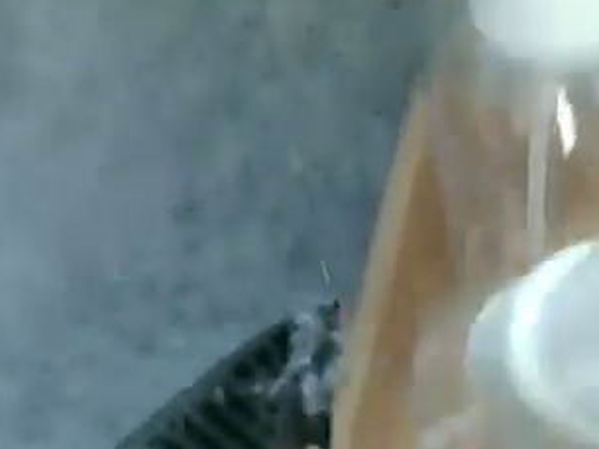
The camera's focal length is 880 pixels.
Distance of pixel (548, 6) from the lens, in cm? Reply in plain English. The camera sees pixel (548, 6) at a depth of 10.8 cm.
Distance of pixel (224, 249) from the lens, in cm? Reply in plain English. The camera sees pixel (224, 249) at a depth of 24.0 cm.
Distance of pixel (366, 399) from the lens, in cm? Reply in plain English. The camera sees pixel (366, 399) at a depth of 18.5 cm.
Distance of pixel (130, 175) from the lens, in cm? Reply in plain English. The camera sees pixel (130, 175) at a depth of 25.4 cm.
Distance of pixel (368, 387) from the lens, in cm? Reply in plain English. The camera sees pixel (368, 387) at a depth of 18.5 cm.
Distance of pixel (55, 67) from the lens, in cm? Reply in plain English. The camera sees pixel (55, 67) at a depth of 27.2 cm.
